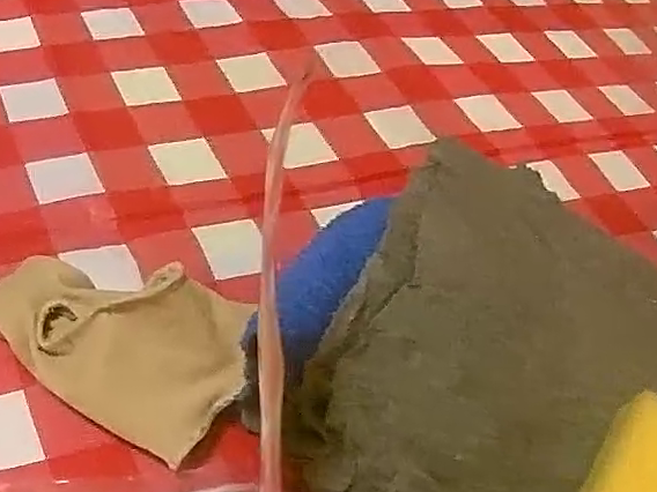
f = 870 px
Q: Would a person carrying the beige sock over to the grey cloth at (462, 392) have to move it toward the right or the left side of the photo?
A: right
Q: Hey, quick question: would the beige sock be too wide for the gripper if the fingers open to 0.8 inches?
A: Yes
